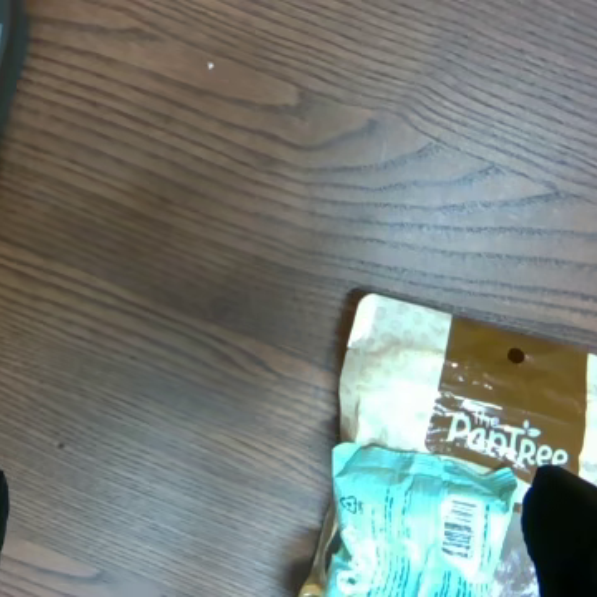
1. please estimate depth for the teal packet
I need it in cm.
Somewhere near 23.6 cm.
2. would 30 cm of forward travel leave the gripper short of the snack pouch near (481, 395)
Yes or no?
no
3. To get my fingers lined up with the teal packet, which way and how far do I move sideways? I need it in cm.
From here, 7.4 cm right.
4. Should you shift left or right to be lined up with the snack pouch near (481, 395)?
Confirmed: right.
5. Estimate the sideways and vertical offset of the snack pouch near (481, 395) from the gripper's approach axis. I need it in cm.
Go 10.2 cm right and 7.3 cm down.
